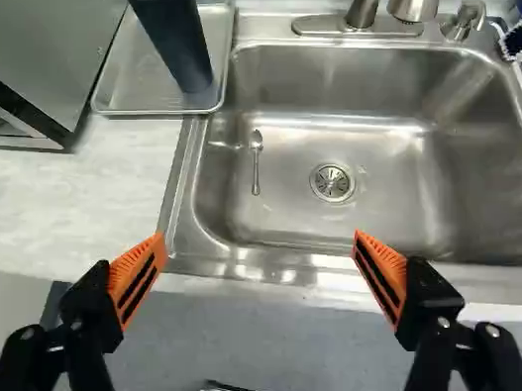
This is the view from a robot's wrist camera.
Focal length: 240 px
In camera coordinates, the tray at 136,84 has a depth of 44.7 centimetres.
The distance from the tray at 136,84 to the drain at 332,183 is 47.0 centimetres.
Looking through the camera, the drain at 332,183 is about 57.9 centimetres away.
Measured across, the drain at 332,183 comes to 10.4 centimetres.
